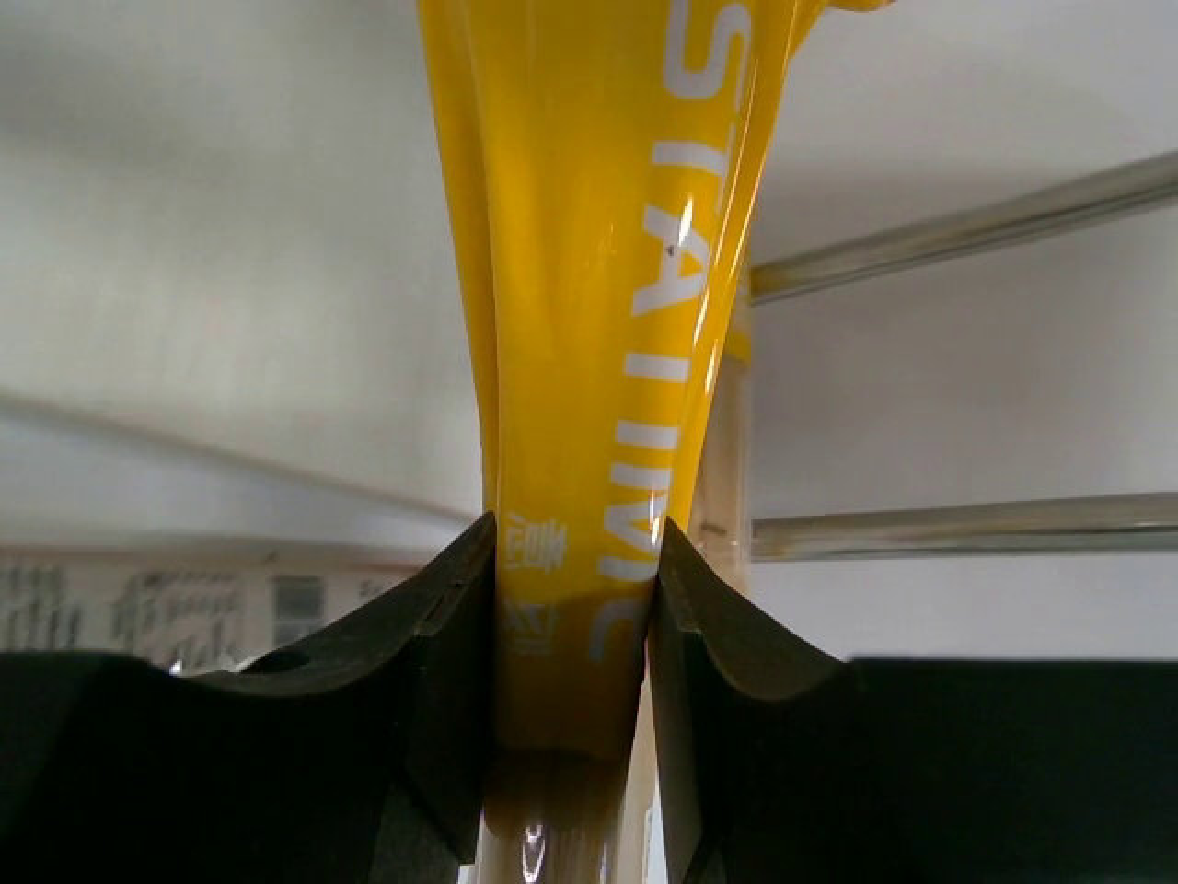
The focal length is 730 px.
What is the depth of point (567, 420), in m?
0.107
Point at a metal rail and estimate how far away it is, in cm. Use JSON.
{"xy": [1127, 523], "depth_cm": 30.5}
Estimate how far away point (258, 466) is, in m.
0.207
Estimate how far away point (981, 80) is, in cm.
41.6
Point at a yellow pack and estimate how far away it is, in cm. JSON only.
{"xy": [608, 124], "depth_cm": 9.8}
